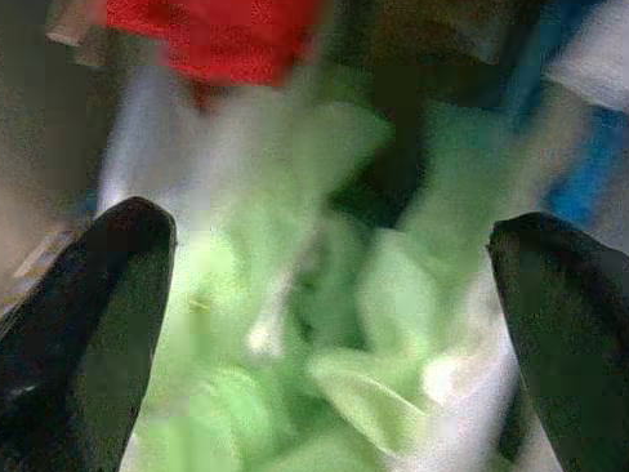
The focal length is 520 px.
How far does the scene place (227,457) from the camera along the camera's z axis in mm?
329

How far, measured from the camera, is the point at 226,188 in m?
0.231

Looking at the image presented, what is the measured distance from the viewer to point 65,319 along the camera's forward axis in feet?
0.199

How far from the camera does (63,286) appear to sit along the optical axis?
6.5 centimetres

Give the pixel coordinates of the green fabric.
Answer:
(306, 364)

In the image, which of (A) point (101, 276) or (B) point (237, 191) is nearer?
(A) point (101, 276)

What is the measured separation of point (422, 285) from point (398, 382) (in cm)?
4.6

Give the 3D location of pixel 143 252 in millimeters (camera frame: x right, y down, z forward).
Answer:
(-25, 2, 75)

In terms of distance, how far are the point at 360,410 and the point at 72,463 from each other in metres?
0.194

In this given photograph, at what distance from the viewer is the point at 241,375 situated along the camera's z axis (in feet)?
1.042

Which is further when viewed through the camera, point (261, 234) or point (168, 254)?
point (261, 234)

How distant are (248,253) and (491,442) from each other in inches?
5.70

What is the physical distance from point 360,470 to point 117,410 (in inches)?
8.40

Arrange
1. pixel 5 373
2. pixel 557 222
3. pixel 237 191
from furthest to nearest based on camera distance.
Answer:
pixel 237 191, pixel 557 222, pixel 5 373

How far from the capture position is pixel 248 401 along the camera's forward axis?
330mm

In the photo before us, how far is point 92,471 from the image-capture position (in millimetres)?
68

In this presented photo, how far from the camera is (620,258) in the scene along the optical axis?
0.076 metres

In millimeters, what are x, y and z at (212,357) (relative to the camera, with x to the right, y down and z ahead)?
(-54, 63, 275)
